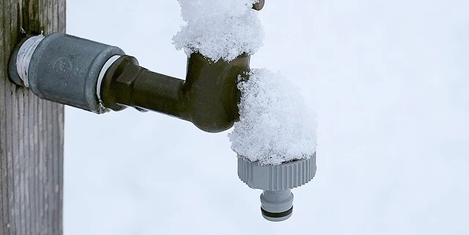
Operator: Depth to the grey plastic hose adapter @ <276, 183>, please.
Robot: The distance between the lens and the grey plastic hose adapter @ <276, 183> is 59.1 centimeters.
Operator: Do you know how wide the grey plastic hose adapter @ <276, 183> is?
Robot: The width across the grey plastic hose adapter @ <276, 183> works out to 3.5 centimeters.
